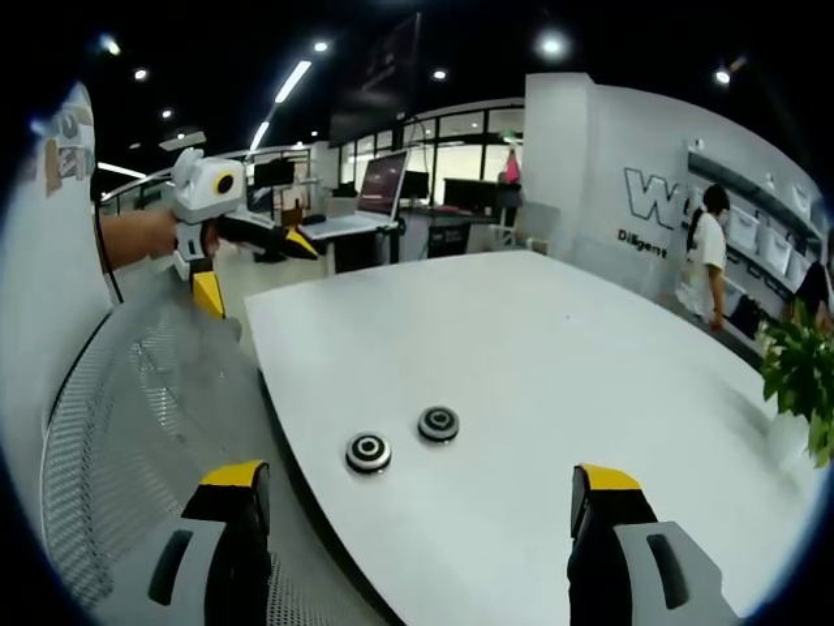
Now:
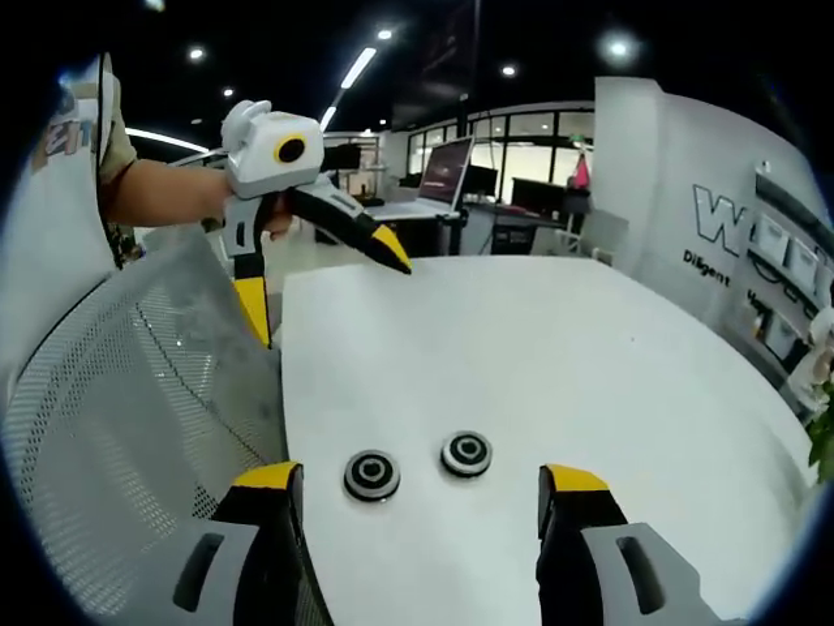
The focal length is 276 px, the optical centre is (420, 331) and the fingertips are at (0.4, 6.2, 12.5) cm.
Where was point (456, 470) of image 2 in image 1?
[432, 436]
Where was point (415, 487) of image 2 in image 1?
[402, 455]
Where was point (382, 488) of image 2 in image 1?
[378, 460]
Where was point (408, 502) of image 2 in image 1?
[400, 470]
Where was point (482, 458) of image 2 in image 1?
[452, 425]
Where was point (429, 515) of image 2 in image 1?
[419, 479]
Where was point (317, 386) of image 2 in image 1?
[300, 386]
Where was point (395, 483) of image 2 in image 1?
[388, 455]
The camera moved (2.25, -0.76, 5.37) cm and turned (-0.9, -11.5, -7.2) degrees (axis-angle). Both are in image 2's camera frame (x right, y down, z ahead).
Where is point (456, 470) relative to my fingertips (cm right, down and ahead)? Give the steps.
Match in image 1: (432, 436)
Lens distortion: too large to triangulate
Estimated depth ≈ 19.7 cm
Right of the camera ≈ 2.9 cm
Down from the camera ≈ 10.9 cm
From the fingertips = (right, down, depth) - fingertips = (2.9, 10.9, 19.7) - (0.4, 6.2, 12.5) = (2.5, 4.7, 7.2) cm
Between the fingers? no
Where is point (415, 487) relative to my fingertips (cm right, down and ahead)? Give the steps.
Match in image 1: (402, 455)
Lens distortion: too large to triangulate
Estimated depth ≈ 19.5 cm
Right of the camera ≈ -0.4 cm
Down from the camera ≈ 12.4 cm
From the fingertips = (right, down, depth) - fingertips = (-0.4, 12.4, 19.5) - (0.4, 6.2, 12.5) = (-0.8, 6.2, 7.0) cm
Between the fingers? no
